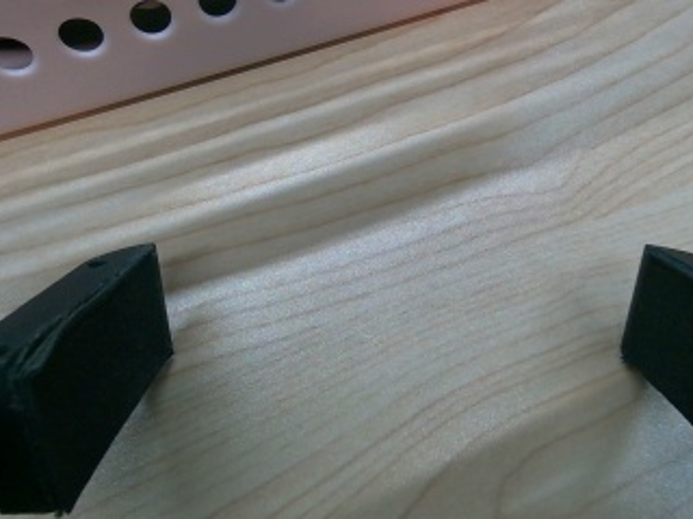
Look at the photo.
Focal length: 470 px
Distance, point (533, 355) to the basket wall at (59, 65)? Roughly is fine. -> 12cm
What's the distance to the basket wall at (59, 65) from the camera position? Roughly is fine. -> 10cm
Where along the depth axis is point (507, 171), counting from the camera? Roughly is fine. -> 11cm
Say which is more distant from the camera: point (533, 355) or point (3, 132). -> point (3, 132)
